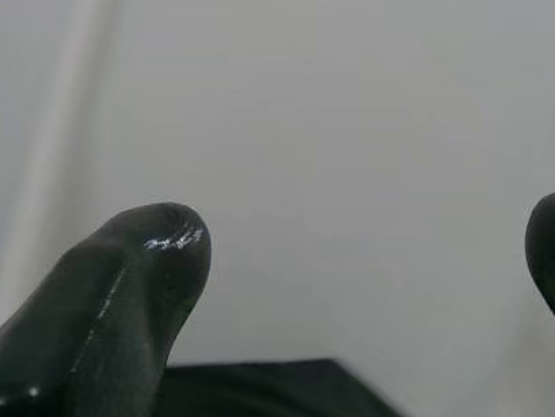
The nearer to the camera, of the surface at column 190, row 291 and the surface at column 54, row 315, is the surface at column 54, row 315.
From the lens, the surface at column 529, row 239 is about 101 mm away.
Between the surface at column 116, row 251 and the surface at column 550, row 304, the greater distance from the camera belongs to the surface at column 550, row 304.
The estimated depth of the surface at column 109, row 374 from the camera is 67 mm.
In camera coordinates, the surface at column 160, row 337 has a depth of 85 mm.
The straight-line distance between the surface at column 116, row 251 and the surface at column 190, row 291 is 21 mm.
